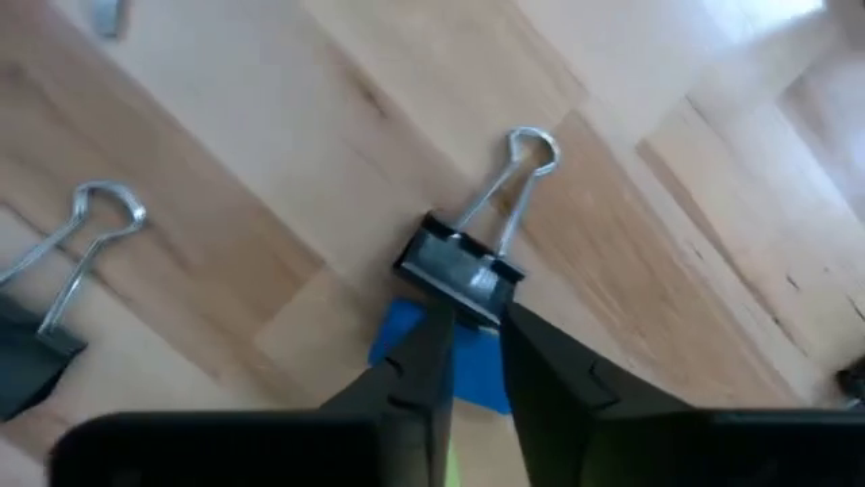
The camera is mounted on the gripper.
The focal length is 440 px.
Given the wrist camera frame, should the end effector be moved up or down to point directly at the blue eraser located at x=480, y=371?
Down
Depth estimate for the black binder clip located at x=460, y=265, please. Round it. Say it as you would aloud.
Five inches
